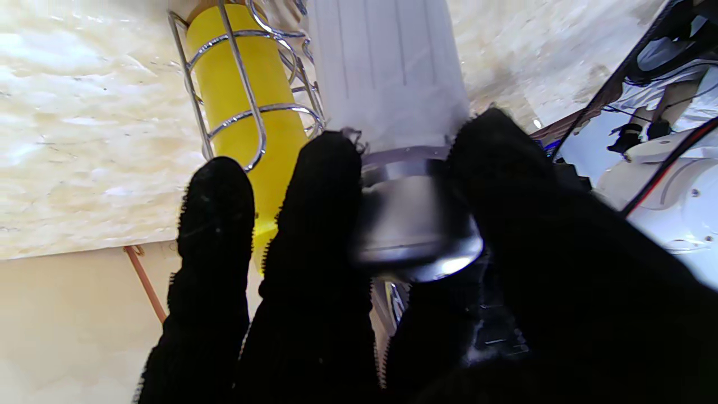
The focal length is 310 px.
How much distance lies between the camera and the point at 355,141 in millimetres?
93

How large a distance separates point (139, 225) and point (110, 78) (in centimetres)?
28.1

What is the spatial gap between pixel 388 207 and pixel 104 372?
0.467 m

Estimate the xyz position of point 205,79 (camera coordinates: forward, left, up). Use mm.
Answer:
(142, 65, 56)

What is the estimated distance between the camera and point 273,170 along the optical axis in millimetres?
128

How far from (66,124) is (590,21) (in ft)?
1.551

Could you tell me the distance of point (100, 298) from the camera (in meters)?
0.405

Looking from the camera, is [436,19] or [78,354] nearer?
[436,19]

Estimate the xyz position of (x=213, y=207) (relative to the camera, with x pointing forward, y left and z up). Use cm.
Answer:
(8.5, 3.7, -0.2)

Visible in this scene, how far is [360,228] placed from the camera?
8.8cm

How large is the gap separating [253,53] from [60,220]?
1.010ft

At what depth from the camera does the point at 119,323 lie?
1.342 ft

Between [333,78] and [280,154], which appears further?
[280,154]

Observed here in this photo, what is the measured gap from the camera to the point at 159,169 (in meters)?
0.285

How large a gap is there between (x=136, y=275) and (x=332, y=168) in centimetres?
50.0

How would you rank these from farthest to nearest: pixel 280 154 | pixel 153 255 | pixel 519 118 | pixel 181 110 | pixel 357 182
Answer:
pixel 519 118 > pixel 153 255 > pixel 181 110 > pixel 280 154 > pixel 357 182

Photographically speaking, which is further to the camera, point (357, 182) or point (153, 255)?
point (153, 255)

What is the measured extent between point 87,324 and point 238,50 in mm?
431

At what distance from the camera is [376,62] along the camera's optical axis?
9.7 centimetres

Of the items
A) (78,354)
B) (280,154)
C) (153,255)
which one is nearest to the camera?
(280,154)

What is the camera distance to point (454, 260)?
8.4cm

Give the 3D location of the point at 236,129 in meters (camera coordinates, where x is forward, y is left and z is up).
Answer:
(0.131, 0.046, 0.030)

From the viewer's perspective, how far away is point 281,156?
0.130 m
